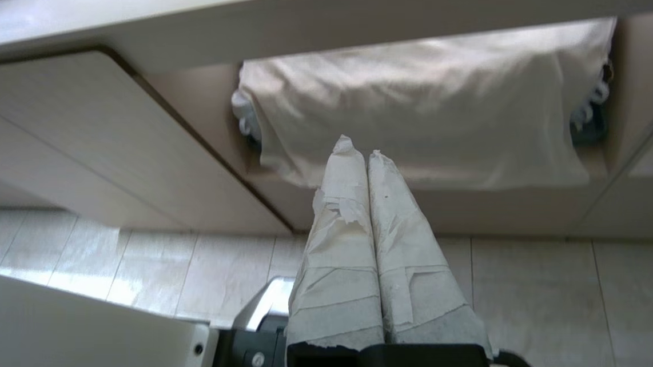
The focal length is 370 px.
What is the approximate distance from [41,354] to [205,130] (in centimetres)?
61.5

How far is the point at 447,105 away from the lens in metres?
0.730

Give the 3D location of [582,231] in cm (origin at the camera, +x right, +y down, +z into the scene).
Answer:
(68.6, 12.9, 97.1)

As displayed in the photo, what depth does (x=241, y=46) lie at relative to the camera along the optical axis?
539 millimetres

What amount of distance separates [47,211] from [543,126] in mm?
2001

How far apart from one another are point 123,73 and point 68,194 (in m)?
0.801

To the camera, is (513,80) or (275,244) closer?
(513,80)

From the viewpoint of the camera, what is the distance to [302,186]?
0.915 meters

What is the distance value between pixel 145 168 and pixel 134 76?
14.56 inches

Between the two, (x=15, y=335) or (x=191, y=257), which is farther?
(x=191, y=257)

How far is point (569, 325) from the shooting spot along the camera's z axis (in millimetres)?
963

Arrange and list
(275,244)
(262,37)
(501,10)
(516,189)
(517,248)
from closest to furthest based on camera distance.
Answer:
(501,10)
(262,37)
(516,189)
(517,248)
(275,244)

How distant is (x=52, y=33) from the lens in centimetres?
56.7

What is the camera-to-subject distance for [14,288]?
0.229 meters

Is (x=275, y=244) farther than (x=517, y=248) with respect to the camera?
Yes

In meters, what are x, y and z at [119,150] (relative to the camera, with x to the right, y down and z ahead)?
(-0.485, -0.077, 0.874)

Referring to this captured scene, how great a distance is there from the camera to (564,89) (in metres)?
0.658

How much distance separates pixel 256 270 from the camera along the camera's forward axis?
1291 mm

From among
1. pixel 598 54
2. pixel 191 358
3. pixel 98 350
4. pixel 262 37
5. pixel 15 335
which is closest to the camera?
pixel 15 335

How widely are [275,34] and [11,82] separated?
528 mm

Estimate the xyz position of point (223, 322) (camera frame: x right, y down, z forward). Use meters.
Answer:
(-0.341, 0.460, 1.226)

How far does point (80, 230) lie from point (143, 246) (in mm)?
370

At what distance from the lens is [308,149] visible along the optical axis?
89.7 centimetres
